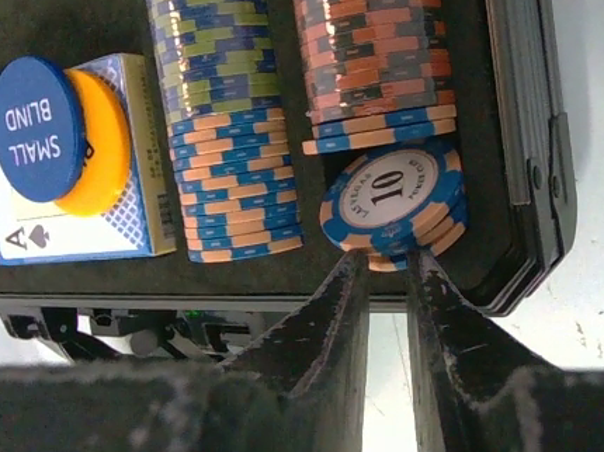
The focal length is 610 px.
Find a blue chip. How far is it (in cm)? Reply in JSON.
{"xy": [40, 136], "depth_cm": 19.9}
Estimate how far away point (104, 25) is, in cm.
20.2
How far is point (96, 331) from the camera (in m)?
0.23
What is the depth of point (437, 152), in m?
0.15
